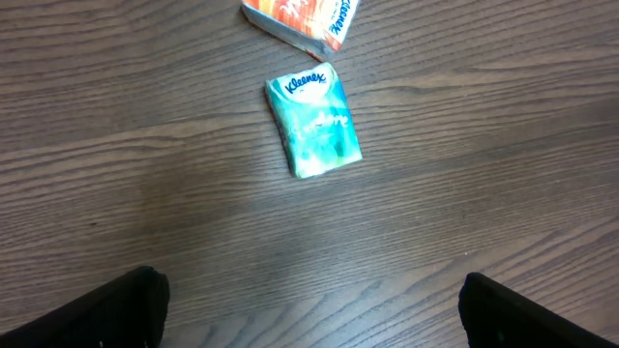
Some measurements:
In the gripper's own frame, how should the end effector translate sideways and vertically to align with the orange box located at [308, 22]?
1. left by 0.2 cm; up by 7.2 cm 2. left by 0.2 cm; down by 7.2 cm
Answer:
1.
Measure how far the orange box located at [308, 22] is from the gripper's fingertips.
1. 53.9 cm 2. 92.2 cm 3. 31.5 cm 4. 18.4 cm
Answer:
4.
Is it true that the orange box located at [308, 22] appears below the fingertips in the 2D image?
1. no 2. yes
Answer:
1.
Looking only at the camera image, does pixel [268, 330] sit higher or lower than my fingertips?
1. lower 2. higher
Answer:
1.
